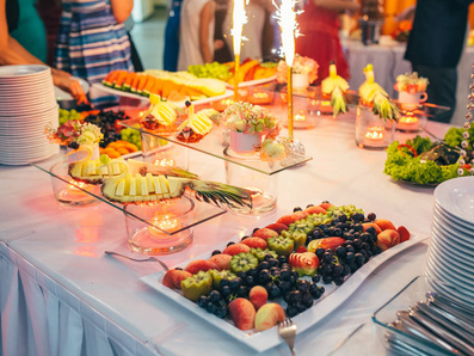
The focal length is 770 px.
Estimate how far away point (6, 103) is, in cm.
190.2
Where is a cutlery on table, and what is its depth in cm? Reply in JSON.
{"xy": [139, 261], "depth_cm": 150.5}
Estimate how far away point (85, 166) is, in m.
1.648
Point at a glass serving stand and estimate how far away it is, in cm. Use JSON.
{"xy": [139, 210], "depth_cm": 152.2}
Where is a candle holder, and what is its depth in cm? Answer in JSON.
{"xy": [159, 226], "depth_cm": 146.8}
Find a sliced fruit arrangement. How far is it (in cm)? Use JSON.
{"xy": [284, 264], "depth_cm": 138.3}
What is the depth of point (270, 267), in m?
1.373
